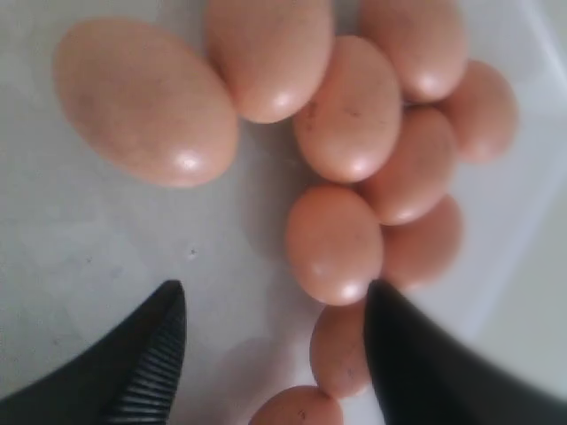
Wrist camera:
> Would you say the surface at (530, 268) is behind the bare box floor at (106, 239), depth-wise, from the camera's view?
Yes.
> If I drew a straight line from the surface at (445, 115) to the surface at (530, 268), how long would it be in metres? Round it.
0.22
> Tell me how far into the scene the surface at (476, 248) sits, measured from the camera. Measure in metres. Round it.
0.31
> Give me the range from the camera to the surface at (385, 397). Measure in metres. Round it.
0.10
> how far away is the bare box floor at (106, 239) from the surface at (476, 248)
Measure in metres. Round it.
0.25
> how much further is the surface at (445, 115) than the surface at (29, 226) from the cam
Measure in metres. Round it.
0.06
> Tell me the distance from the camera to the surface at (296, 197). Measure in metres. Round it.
0.21
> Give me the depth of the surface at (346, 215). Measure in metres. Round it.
0.18
